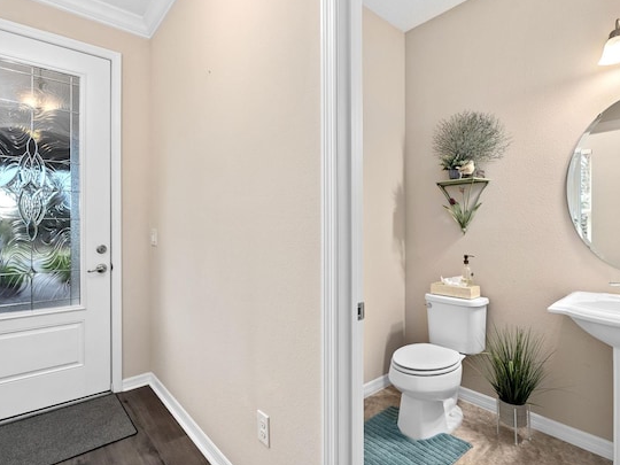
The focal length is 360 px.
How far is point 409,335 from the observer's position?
277cm

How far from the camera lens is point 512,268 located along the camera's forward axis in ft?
7.32

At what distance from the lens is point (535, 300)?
2.14m

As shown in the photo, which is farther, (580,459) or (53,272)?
(53,272)

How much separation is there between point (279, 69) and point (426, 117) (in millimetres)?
1631

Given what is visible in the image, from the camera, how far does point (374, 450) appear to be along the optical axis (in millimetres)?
1934

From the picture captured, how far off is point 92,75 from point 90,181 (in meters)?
0.71

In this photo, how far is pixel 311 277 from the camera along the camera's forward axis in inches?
47.4

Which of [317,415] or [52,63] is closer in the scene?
[317,415]

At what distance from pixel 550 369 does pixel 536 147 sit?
1.25 m

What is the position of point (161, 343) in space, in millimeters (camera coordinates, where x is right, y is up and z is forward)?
(-1010, -753, 2432)

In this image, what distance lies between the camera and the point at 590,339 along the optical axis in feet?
6.35

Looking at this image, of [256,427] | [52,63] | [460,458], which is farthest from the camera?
[52,63]

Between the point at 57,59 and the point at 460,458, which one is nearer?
the point at 460,458

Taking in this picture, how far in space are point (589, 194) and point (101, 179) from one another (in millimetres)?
2885

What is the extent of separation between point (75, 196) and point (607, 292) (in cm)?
308

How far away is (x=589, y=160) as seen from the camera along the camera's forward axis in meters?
1.94

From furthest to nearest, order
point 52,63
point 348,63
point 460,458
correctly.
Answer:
point 52,63 > point 460,458 > point 348,63

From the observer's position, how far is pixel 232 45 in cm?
161

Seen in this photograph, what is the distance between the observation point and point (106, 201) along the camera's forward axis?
2402 millimetres

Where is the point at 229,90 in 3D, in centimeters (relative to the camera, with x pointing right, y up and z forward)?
(-37, 65, 164)

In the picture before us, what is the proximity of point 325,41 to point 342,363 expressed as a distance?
1.00 meters

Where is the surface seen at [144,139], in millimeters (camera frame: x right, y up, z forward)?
(-1205, 676, 2578)
